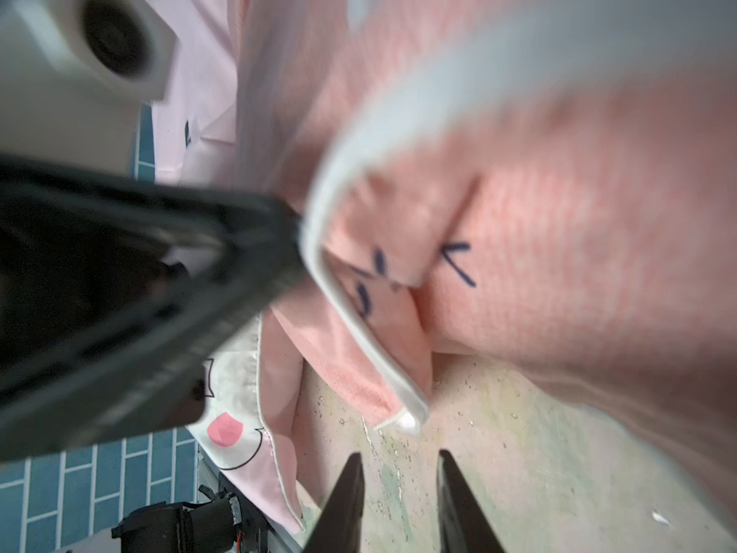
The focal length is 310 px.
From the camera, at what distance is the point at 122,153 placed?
0.12 metres

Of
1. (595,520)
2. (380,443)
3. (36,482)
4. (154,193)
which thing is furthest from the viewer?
(36,482)

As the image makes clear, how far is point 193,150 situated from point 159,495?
2.273 feet

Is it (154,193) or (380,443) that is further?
(380,443)

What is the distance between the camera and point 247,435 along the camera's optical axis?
269mm

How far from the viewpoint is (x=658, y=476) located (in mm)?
107

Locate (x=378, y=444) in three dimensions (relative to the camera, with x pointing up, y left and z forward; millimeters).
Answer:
(-117, -9, 230)

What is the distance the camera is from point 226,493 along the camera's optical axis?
481mm

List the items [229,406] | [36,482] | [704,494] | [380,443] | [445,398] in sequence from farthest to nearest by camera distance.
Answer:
[36,482]
[229,406]
[380,443]
[445,398]
[704,494]

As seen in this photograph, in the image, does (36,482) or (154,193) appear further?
(36,482)

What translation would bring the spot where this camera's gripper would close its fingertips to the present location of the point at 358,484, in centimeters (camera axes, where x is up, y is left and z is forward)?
(0.3, 0.9, -1.5)

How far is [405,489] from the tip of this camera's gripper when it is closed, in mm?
142

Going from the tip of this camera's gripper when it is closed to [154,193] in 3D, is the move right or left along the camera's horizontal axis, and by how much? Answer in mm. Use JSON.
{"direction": "left", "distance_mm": 51}

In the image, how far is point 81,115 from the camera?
0.10 m

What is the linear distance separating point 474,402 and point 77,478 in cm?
76.9

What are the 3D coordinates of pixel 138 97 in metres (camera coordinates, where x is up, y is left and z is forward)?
(0.056, 0.077, 0.112)

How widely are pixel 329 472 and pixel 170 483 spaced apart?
58.9 centimetres

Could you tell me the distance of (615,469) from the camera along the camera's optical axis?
0.385 feet

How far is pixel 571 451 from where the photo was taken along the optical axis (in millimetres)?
130

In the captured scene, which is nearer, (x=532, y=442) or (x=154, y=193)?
(x=154, y=193)

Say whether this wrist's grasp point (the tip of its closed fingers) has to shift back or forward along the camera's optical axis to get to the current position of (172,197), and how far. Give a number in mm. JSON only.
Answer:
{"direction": "back", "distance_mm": 28}

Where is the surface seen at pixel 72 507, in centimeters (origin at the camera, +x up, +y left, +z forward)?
(-38.4, 52.6, 58.2)

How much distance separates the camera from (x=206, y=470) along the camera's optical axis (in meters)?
0.62

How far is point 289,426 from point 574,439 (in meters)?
0.26

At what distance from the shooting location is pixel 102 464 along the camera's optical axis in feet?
2.00

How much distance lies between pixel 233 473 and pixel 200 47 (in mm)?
338
